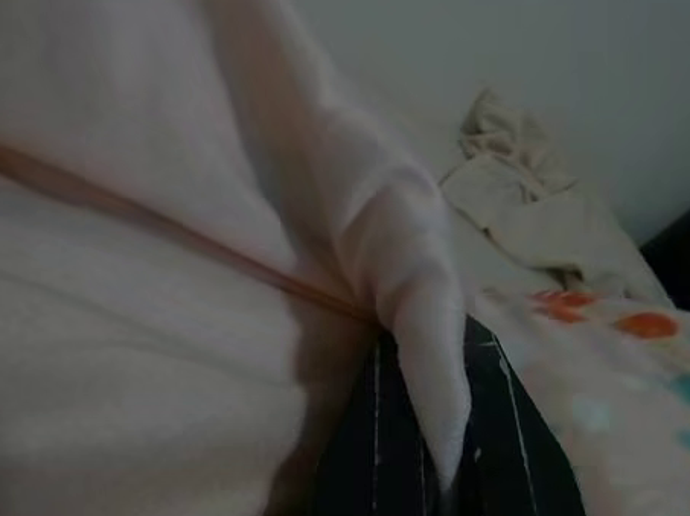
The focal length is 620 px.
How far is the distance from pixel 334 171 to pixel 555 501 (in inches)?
2.34

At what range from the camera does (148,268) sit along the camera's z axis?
9.5 centimetres

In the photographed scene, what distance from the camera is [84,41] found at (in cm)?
9.7

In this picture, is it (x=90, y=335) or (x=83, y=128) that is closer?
(x=90, y=335)

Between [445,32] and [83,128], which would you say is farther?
[445,32]

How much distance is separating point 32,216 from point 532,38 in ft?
2.985

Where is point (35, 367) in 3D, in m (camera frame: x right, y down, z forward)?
(-0.033, 0.012, 0.068)

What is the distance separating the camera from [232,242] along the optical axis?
10.5cm

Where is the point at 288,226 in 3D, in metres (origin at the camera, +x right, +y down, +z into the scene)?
(-0.010, -0.005, 0.110)

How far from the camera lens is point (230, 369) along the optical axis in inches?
3.44

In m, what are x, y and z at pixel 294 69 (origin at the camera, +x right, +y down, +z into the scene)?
(-0.008, -0.031, 0.106)

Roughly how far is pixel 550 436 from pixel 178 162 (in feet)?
0.229

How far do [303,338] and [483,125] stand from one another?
0.909 meters

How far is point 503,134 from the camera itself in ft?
3.153

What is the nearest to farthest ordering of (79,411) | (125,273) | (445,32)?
(79,411), (125,273), (445,32)

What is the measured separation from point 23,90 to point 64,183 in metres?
0.014

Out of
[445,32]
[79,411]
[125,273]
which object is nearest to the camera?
[79,411]

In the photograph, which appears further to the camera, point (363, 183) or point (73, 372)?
point (363, 183)

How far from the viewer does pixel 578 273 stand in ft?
2.820

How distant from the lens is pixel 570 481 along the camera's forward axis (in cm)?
6.7

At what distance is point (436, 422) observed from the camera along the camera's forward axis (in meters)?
0.071

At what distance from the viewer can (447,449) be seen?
0.226ft
